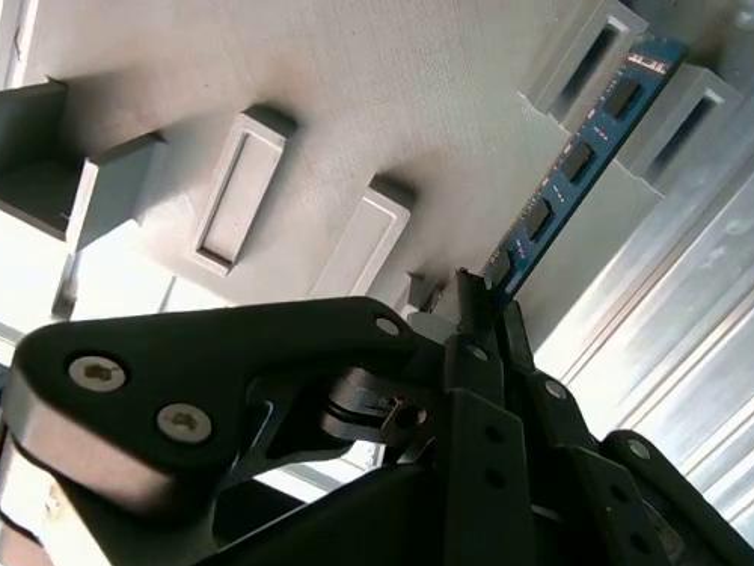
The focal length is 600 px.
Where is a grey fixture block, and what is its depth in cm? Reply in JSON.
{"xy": [258, 136], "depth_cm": 19.4}
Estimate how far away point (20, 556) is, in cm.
8.6
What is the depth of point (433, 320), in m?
0.141
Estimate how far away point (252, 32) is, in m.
0.188
